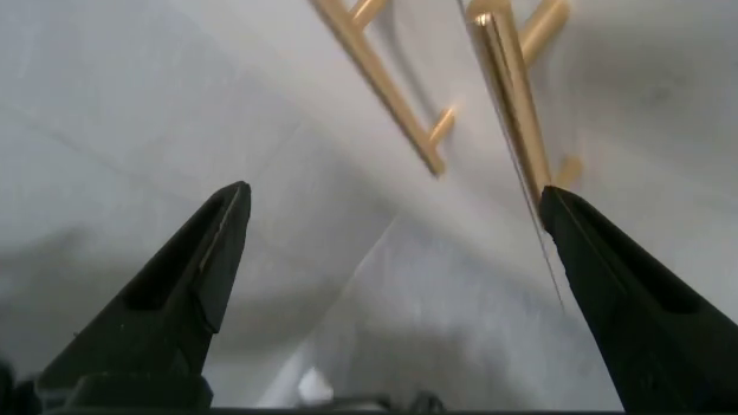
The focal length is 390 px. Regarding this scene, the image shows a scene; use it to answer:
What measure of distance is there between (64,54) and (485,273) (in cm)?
73.9

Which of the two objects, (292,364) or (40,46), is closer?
(40,46)

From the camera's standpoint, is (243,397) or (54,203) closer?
(54,203)

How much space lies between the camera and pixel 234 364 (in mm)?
849

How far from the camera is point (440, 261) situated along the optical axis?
852mm

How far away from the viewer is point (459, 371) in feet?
2.435

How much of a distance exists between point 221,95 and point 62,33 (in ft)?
0.562

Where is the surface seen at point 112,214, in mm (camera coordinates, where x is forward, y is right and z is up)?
(511, -339, -9)

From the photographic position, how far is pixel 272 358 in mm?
918

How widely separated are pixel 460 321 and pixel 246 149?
0.523 metres

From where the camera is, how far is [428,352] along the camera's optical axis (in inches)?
31.00

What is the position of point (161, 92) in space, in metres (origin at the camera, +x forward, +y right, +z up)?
(0.468, -0.252, 0.139)

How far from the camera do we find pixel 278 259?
2.503 feet

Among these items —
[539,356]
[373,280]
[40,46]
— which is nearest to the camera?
[40,46]

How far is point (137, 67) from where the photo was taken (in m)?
0.439

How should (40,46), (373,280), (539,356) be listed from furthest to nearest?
1. (373,280)
2. (539,356)
3. (40,46)

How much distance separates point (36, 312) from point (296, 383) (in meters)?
0.555

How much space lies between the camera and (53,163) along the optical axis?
44.0 cm

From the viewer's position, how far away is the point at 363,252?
92.3 cm

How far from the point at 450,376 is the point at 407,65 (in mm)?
694

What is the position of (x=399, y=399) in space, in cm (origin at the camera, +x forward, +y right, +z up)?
(78.2, 6.0, -38.6)

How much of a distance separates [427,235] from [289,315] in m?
0.361

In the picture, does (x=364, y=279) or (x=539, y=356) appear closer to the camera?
(x=539, y=356)
